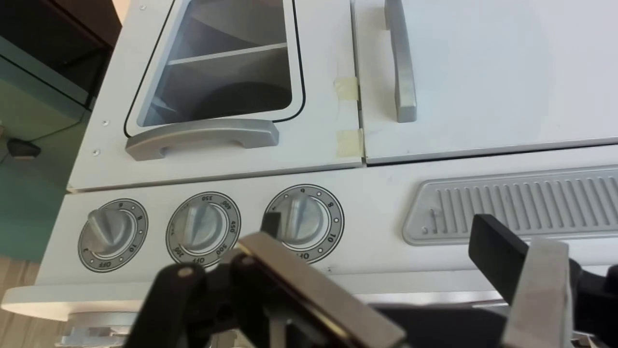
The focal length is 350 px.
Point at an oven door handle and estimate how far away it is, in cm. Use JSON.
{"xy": [202, 135], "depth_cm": 25.9}
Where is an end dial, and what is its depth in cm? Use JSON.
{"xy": [108, 230], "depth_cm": 25.6}
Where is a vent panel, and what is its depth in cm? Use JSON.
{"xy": [509, 205], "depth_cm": 21.6}
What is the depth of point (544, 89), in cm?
24.2
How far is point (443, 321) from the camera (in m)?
0.088
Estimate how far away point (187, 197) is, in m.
0.266
